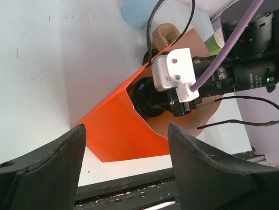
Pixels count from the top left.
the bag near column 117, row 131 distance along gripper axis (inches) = 3
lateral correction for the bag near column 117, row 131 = left
